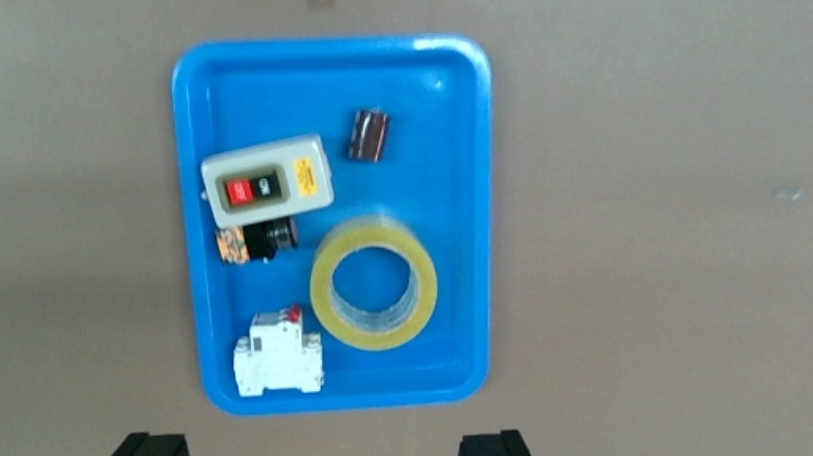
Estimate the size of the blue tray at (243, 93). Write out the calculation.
Real size ~ 33.0 cm
Edges: (329, 40), (343, 407)
Size in pixels = sqrt((343 - 329)**2 + (407 - 40)**2) = 367 px
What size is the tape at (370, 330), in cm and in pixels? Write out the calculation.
Real size ~ 11.7 cm
Edges: (373, 216), (373, 349)
Size in pixels = 349 - 216 = 133 px
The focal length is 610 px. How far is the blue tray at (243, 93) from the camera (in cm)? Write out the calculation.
Depth = focal length * real size / size in pixels = 610 * 33.0 / 367 = 54.9 cm
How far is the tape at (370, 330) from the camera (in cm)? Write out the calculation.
Depth = focal length * real size / size in pixels = 610 * 11.7 / 133 = 53.7 cm
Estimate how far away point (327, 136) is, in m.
0.542
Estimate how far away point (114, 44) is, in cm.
51.2
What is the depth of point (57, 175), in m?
0.535
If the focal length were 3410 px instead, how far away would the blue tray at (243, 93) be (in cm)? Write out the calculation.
Depth = focal length * real size / size in pixels = 3410 * 33.0 / 367 = 306.6 cm
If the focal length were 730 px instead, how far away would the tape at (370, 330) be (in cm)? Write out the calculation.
Depth = focal length * real size / size in pixels = 730 * 11.7 / 133 = 64.2 cm
